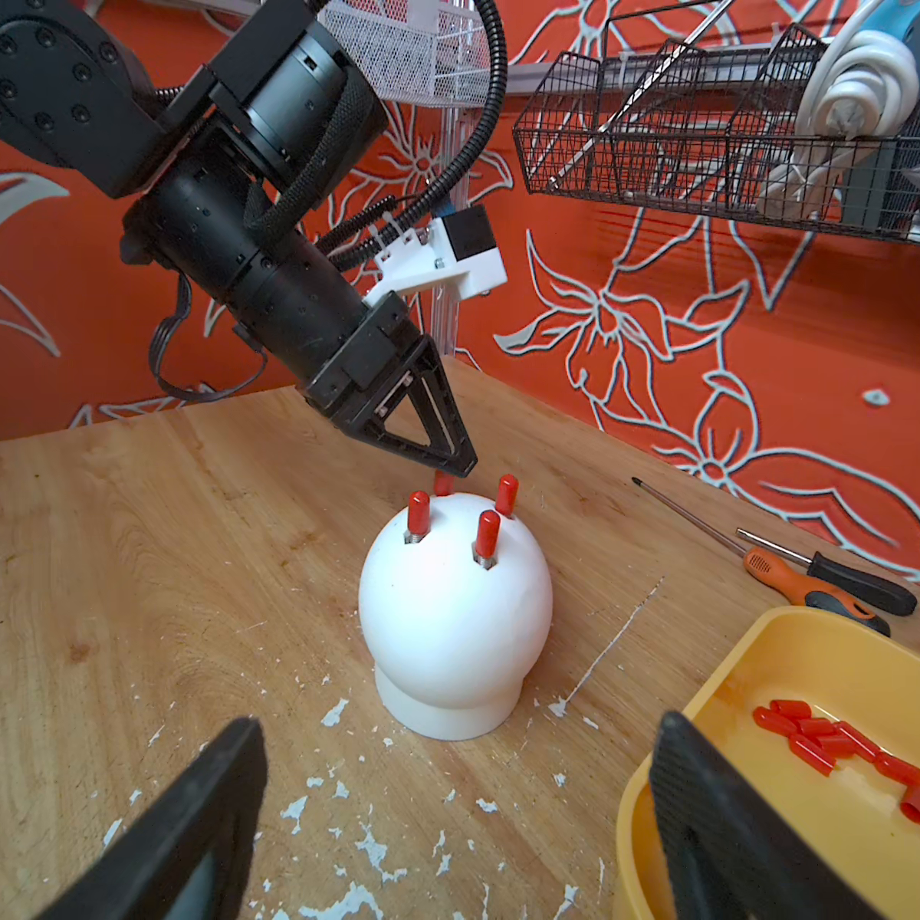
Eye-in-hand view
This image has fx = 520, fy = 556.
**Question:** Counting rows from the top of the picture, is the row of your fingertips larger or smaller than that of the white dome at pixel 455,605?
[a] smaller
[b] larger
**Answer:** [b] larger

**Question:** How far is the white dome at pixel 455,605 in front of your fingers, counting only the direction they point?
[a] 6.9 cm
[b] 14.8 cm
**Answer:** [b] 14.8 cm

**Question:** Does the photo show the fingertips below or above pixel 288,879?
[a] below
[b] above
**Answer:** [b] above

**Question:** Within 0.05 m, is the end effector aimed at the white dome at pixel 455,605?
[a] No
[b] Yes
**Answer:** [a] No

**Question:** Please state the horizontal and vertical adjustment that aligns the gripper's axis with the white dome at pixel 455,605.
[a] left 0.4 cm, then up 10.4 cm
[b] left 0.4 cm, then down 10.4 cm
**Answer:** [b] left 0.4 cm, then down 10.4 cm

